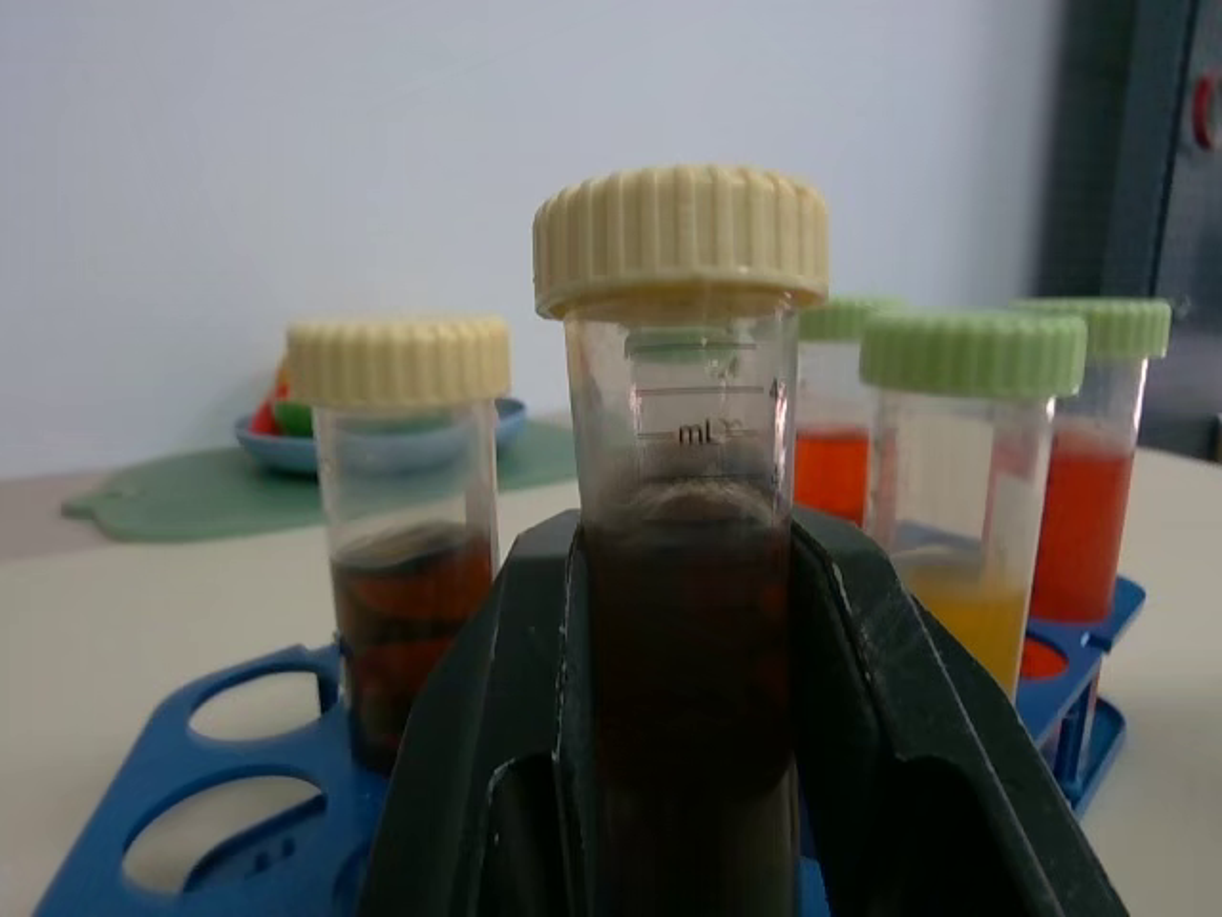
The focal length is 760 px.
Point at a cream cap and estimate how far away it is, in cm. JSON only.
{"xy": [673, 224], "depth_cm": 7.3}
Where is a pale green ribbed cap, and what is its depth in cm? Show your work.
Pixel: (974, 354)
Endpoints: (970, 396), (975, 314)
Size in the image = sqrt((975 - 970)^2 + (396 - 314)^2) = 82 px
Physical size ≈ 1.3 cm
Depth = focal length * physical size / size in the image = 760 * 1.3 / 82 = 12.0 cm
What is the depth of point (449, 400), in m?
0.13
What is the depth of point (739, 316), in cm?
7.9
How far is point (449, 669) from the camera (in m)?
0.07
